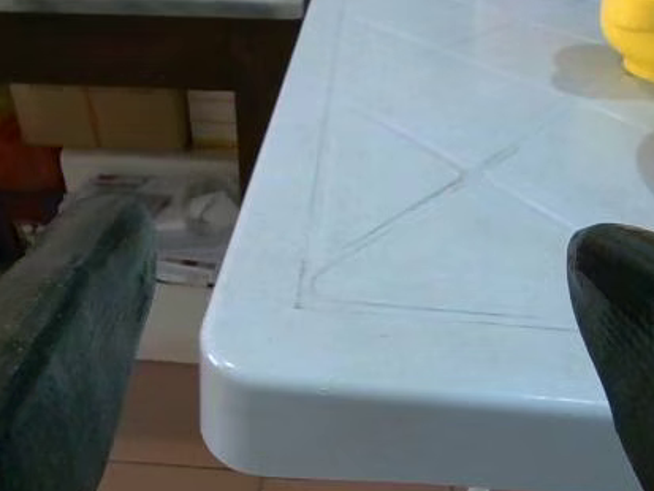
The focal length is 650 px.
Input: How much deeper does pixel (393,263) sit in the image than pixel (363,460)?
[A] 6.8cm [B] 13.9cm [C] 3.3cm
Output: C
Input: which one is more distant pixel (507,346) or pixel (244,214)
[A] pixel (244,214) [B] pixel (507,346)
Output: A
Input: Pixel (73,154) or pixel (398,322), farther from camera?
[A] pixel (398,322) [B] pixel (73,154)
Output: B
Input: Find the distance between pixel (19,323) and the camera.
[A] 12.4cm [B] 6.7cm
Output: B
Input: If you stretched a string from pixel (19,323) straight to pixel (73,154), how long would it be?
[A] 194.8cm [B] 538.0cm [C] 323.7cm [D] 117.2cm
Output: D
